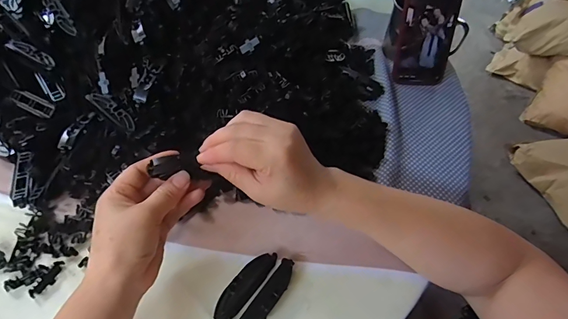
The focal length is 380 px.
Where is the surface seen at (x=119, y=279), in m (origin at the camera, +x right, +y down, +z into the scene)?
(-0.119, 0.087, 0.278)

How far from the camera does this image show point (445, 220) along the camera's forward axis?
1.140 feet

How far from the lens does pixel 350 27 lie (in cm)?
63.6

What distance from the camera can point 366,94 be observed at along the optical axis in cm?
53.9

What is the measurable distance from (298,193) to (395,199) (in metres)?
0.10

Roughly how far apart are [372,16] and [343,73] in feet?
0.65

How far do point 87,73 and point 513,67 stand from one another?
2183 mm

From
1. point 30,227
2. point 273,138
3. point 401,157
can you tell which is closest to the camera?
point 273,138

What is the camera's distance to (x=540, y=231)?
1393mm

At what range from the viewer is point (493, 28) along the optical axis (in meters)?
2.35

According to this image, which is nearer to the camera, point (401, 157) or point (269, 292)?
point (269, 292)

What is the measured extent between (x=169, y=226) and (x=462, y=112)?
16.96 inches

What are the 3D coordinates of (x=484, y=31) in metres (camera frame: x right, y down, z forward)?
(1.303, -0.831, 2.411)

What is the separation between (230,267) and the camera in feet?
1.19

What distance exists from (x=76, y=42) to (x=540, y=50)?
80.72 inches

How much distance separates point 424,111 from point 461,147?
7.3 centimetres

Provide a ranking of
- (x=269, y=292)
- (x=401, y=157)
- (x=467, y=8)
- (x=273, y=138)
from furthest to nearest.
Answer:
(x=467, y=8) > (x=401, y=157) > (x=269, y=292) > (x=273, y=138)

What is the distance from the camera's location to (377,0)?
2.418 feet

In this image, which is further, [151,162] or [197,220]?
[197,220]

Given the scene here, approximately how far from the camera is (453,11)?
51.7 cm

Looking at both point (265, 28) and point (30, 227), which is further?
point (265, 28)

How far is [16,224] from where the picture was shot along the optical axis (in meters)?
0.39

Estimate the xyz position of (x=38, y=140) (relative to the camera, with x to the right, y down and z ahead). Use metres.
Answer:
(-0.290, -0.023, 0.450)
